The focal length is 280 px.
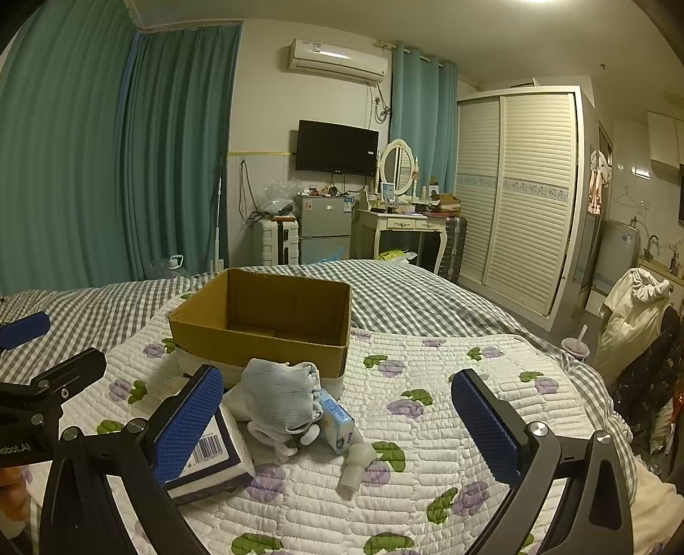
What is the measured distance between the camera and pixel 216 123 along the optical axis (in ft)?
5.857

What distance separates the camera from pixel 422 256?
8.688 feet

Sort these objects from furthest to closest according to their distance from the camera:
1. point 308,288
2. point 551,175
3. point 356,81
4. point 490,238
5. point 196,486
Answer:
1. point 490,238
2. point 356,81
3. point 551,175
4. point 308,288
5. point 196,486

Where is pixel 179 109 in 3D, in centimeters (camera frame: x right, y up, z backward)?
(-127.7, 135.2, -159.4)

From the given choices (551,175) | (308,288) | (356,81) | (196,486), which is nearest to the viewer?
(196,486)

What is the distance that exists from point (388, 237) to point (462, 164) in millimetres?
1206

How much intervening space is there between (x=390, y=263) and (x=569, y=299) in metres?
2.051

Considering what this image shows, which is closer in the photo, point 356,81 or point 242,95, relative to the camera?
point 242,95

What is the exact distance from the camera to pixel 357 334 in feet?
1.678

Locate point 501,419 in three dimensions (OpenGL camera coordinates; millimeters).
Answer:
(51, -45, -68)

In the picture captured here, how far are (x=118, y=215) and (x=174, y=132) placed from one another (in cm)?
77.8

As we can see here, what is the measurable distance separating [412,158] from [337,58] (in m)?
1.170

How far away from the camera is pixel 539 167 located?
1680 mm

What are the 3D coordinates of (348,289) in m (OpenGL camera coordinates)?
(0.011, -0.020, -0.436)

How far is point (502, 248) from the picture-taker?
2.183 m

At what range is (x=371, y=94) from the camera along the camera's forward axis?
212.3cm

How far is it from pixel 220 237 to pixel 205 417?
7.236ft

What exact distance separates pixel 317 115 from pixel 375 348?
2.164m

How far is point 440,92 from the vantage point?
2.278 metres

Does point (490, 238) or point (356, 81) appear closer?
point (356, 81)

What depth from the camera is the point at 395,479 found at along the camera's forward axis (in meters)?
0.220

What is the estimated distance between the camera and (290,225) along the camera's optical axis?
6.029 ft
